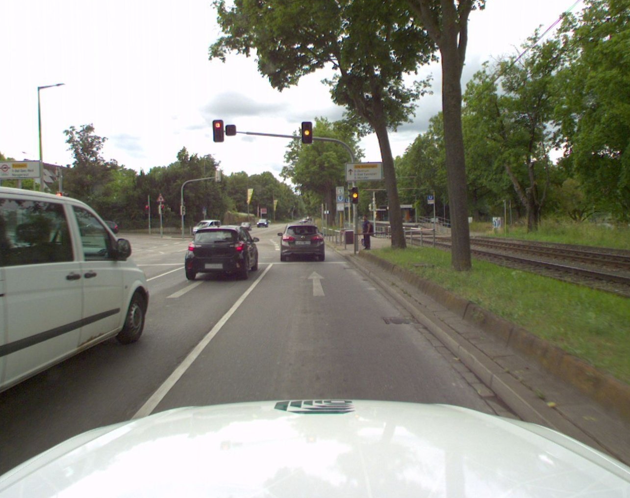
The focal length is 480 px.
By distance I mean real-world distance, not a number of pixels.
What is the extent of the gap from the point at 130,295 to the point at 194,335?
41.8 inches

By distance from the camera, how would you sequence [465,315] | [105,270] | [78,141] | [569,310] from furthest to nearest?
1. [78,141]
2. [465,315]
3. [569,310]
4. [105,270]

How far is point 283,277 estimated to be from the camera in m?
13.5

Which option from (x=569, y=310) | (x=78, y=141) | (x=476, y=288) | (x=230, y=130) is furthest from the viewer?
(x=78, y=141)

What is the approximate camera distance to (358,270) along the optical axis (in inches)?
589

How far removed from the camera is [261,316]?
7.71m

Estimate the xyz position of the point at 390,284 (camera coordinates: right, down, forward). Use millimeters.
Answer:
(1608, 746, 10364)

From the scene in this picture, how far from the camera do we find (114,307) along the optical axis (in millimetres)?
5607

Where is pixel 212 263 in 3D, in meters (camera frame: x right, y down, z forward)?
(-2.75, 0.37, 12.67)

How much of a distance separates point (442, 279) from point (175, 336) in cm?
512

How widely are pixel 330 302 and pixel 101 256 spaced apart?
14.8ft

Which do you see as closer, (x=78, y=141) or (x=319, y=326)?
(x=319, y=326)

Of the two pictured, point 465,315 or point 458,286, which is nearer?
point 465,315

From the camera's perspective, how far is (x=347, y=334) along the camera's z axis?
21.5 ft

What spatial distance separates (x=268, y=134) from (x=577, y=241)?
15741 millimetres

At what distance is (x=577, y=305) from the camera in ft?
19.8

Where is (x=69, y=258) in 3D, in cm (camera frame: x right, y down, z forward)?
(-240, 9, 460)

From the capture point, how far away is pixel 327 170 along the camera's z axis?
48.9 m

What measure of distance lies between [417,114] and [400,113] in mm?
3974

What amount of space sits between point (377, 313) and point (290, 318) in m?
1.48

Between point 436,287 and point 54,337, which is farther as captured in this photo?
point 436,287

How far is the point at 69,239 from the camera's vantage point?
4656 millimetres

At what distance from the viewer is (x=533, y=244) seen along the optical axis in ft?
85.2
